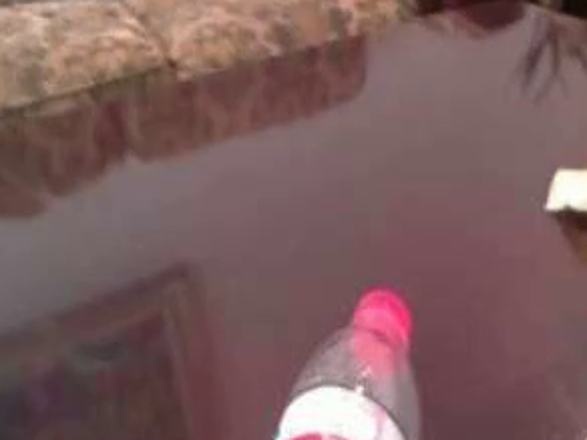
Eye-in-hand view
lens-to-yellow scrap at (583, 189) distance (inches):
21.3
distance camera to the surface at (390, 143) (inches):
27.3
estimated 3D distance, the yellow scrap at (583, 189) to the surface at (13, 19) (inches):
49.1
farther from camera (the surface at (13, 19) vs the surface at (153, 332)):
surface at (13, 19)
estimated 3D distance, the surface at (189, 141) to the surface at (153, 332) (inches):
11.5
